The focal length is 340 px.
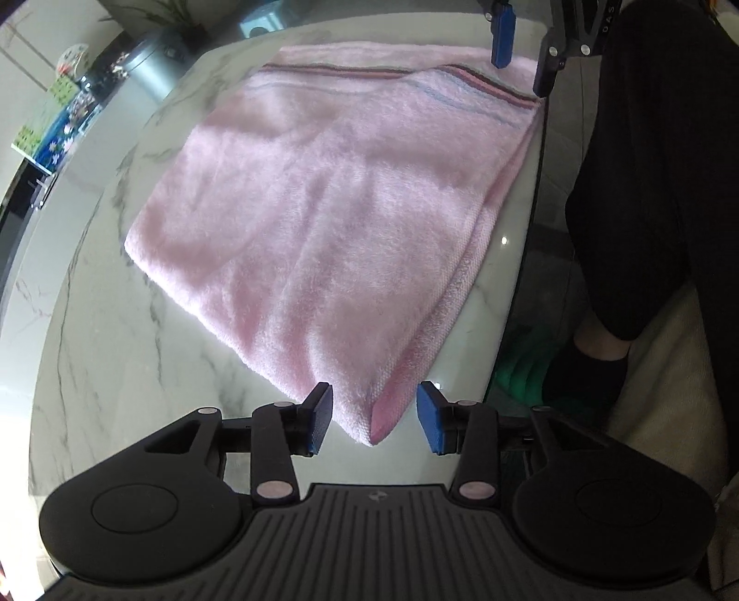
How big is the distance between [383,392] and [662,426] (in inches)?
9.35

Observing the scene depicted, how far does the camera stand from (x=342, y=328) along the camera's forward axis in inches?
7.69

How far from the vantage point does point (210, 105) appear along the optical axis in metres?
0.346

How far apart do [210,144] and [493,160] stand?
0.263 meters

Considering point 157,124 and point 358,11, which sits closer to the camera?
point 157,124

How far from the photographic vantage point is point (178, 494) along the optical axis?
0.171 feet

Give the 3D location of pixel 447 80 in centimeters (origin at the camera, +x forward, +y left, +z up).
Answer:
(24.0, -6.0, 19.1)

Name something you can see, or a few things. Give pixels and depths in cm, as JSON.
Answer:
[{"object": "white marble table", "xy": [102, 333], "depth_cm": 28.1}, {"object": "pink towel", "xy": [333, 222], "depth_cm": 22.4}]

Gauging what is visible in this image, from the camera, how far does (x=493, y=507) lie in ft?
0.181

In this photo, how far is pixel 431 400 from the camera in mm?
115

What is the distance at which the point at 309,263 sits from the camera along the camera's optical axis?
8.51 inches

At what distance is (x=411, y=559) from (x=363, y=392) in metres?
0.134

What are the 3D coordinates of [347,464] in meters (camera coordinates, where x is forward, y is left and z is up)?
(0.182, 0.016, -0.090)

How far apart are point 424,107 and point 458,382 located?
8.19 inches

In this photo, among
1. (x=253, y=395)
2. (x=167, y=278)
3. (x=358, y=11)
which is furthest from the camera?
(x=358, y=11)

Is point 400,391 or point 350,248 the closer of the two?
point 400,391

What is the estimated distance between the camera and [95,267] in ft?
1.059

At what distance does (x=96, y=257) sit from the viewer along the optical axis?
0.329m
